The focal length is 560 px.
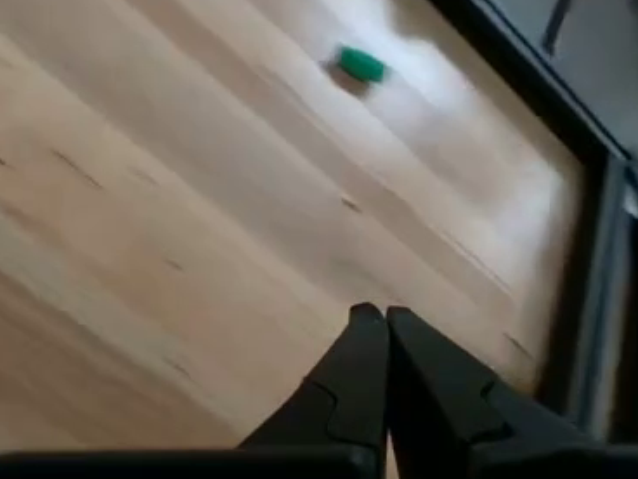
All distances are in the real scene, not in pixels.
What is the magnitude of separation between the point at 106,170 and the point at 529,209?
8.41 inches

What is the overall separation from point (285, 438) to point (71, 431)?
119mm

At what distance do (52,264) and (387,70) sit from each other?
175 millimetres

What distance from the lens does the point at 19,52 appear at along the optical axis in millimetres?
179

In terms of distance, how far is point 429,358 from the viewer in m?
0.080

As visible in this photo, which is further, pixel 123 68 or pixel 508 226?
pixel 508 226

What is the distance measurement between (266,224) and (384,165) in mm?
69

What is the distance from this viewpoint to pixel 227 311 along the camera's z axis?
0.621 feet

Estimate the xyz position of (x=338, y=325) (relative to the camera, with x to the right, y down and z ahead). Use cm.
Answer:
(0.8, 3.2, 21.1)

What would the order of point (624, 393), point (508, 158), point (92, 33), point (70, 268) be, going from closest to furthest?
point (70, 268) < point (92, 33) < point (624, 393) < point (508, 158)

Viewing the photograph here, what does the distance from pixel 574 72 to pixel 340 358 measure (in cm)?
243.8

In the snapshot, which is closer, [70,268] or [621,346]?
[70,268]

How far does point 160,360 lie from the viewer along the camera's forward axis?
0.567ft

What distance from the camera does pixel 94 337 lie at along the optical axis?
165 mm

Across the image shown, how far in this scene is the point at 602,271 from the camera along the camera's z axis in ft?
0.939

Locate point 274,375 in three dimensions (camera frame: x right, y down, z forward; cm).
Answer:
(-1.5, 4.6, 19.1)

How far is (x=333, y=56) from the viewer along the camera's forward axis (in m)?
0.253

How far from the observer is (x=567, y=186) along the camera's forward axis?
1.056 feet

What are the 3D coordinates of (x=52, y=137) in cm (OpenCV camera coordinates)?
(-8.2, -3.1, 17.6)

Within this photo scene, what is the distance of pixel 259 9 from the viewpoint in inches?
9.33

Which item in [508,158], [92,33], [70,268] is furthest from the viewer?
[508,158]

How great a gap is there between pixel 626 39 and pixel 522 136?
9.013 ft

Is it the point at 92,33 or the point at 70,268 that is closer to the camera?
the point at 70,268
